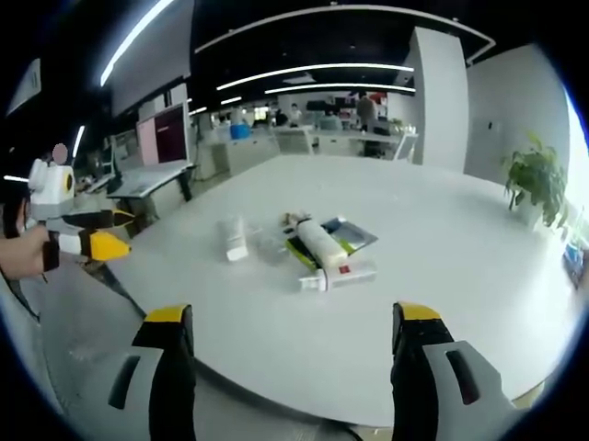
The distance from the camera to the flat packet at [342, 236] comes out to 0.40 m.
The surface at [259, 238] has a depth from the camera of 0.43 m.
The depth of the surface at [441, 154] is 2.03 m.
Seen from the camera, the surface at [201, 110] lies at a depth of 4.37 m.
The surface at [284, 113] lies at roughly 4.81 m from the camera.
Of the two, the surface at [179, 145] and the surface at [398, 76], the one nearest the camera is the surface at [179, 145].
